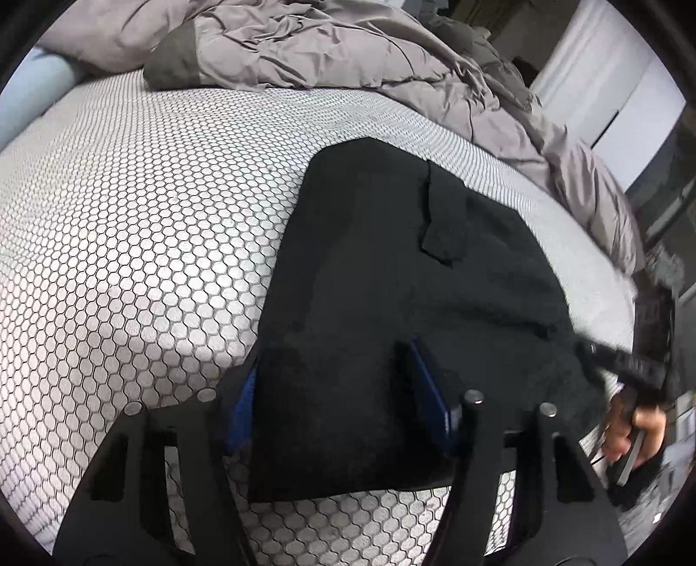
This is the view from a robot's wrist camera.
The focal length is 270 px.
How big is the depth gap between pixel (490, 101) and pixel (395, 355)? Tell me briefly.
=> About 41.3cm.
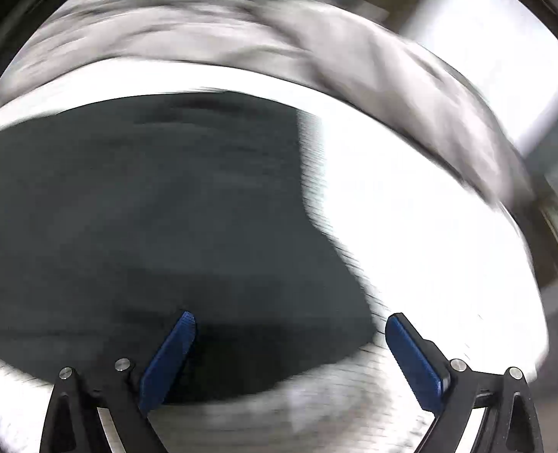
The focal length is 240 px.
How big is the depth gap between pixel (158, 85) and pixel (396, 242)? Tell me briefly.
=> About 7.2cm.
